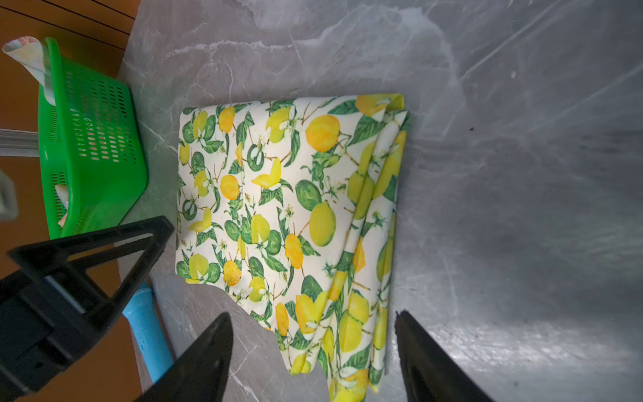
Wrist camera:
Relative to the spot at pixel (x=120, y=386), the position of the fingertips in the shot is higher.
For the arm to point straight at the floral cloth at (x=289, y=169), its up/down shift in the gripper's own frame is 0.03 m up.
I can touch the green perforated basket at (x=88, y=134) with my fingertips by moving 0.33 m to the left, 0.02 m up and 0.26 m forward.
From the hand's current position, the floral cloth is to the left.
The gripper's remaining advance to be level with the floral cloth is 0.08 m.
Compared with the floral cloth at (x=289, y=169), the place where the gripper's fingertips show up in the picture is lower.
